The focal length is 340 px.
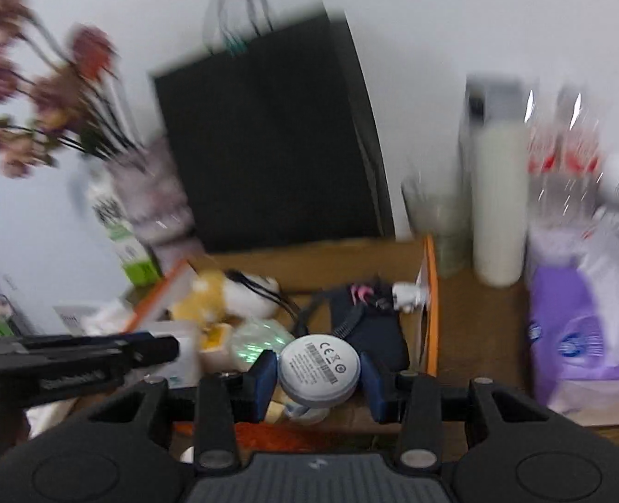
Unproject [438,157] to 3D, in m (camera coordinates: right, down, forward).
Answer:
(0.168, -0.126, 0.419)

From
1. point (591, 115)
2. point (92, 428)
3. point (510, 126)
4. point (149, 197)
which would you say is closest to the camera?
point (92, 428)

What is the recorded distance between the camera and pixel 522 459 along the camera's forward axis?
4.6cm

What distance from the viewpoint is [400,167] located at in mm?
441

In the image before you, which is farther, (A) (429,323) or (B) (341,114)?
(B) (341,114)

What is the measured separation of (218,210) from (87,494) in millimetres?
414

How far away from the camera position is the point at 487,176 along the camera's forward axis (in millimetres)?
292

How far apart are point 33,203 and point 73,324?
0.507 metres

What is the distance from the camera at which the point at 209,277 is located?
42.2cm

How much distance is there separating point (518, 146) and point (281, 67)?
242mm

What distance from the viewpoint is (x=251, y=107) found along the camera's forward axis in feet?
1.146

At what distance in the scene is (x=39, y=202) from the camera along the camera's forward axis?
722 millimetres

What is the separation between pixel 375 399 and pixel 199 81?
38.5 cm

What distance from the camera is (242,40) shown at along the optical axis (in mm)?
317

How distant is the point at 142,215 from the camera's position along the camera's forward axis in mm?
455

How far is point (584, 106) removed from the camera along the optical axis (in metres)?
0.288

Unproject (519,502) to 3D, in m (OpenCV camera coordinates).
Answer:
(0.033, 0.039, 0.036)

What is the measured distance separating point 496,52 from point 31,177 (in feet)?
3.360

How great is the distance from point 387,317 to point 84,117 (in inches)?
17.16

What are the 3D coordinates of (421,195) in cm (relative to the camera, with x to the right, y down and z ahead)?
(13.0, -6.7, 38.5)

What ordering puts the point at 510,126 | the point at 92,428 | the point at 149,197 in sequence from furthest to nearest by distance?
the point at 149,197, the point at 510,126, the point at 92,428

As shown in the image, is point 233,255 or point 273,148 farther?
point 233,255
